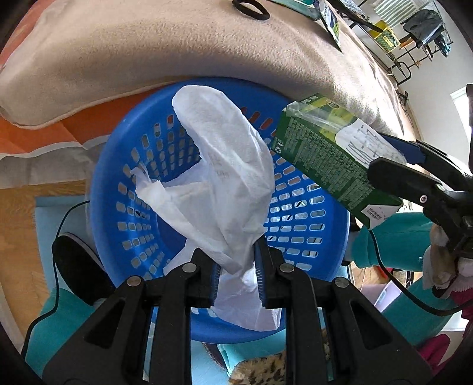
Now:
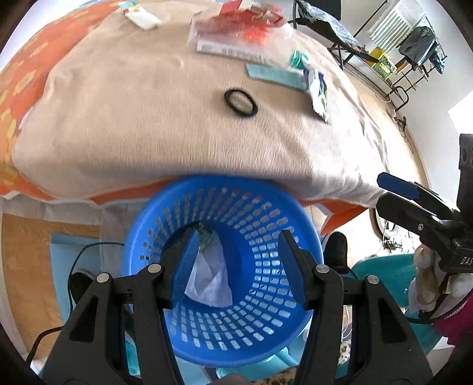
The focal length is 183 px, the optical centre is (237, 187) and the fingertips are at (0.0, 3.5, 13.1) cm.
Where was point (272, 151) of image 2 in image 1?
[288, 50]
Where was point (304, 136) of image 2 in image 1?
[320, 50]
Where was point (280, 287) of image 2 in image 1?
[294, 236]
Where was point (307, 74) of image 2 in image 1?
[318, 4]
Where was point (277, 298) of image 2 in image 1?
[291, 249]
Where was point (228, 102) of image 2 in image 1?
[237, 6]
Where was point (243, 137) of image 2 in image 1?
[256, 32]
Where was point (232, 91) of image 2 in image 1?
[241, 1]
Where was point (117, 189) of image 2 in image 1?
[98, 101]
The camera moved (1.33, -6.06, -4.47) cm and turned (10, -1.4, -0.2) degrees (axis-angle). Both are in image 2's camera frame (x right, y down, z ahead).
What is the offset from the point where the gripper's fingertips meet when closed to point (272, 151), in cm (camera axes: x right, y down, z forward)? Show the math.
In image 1: (288, 50)
Lens distortion: too large to triangulate
Depth ≈ 18.6 cm
Right of the camera = (x − centre x) × depth ÷ focal length = (272 − 237) × 18.6 ÷ 183 = 3.6 cm
Down from the camera = (y − centre y) × depth ÷ focal length = (151 − 187) × 18.6 ÷ 183 = -3.7 cm
Offset = (right, down, depth) − fingertips = (3.6, -3.7, 18.6) − (0.0, 3.5, 13.1) = (3.6, -7.2, 5.5) cm
Between the fingers? no
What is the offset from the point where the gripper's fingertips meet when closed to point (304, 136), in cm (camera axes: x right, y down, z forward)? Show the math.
In image 1: (320, 50)
Lens distortion: too large to triangulate
Depth ≈ 20.9 cm
Right of the camera ≈ 8.2 cm
Down from the camera ≈ -6.2 cm
Offset = (right, down, depth) − fingertips = (8.2, -6.2, 20.9) − (0.0, 3.5, 13.1) = (8.2, -9.7, 7.8) cm
Between the fingers? no
